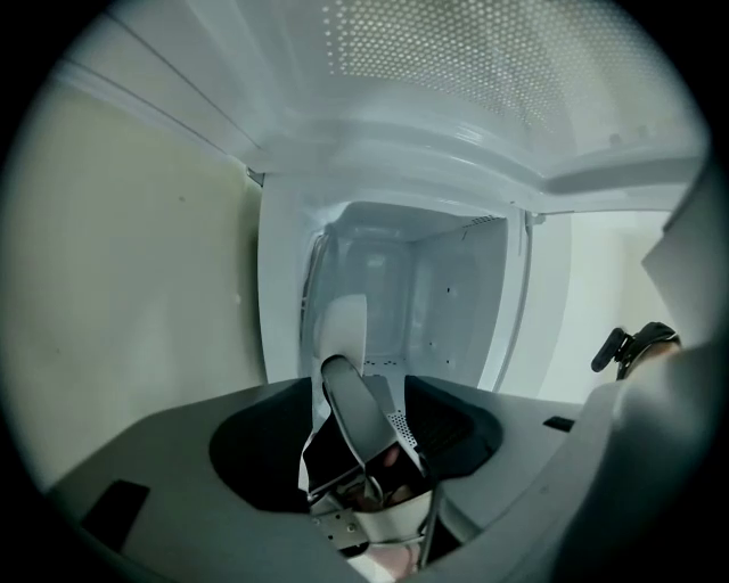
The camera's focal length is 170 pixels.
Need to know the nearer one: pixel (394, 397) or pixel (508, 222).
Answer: pixel (508, 222)
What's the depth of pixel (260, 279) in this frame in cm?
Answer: 11.5
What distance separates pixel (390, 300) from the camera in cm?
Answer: 39.0
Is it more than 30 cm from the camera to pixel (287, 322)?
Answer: No.
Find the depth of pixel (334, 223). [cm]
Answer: 23.1
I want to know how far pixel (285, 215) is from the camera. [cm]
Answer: 10.9
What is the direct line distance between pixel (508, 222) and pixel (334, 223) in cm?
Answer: 20.6
